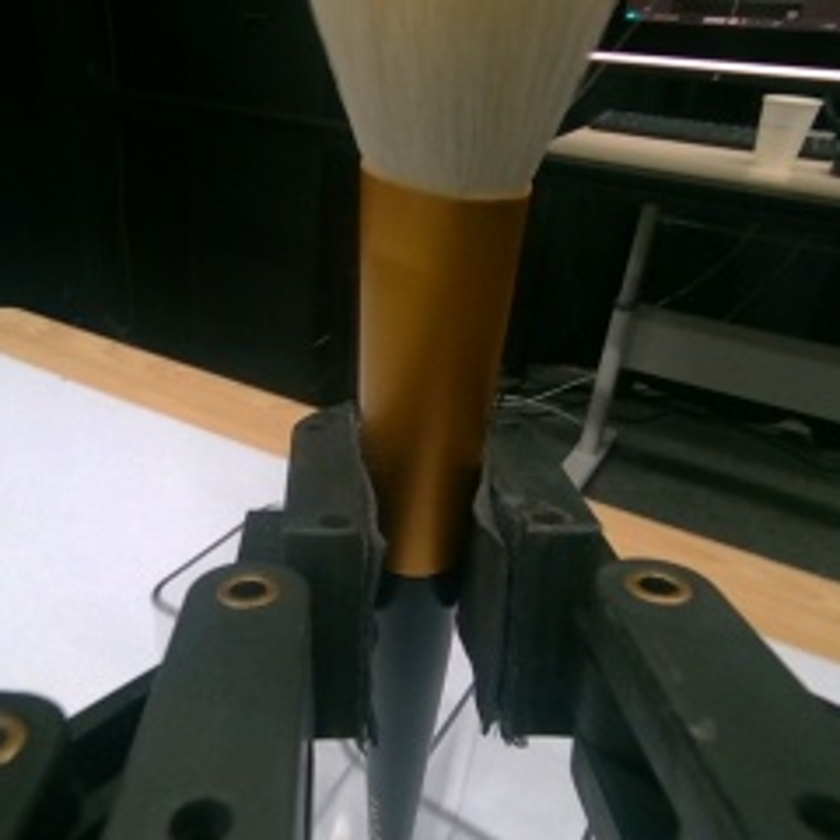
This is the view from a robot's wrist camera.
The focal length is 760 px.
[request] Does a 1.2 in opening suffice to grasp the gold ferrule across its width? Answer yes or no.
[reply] yes
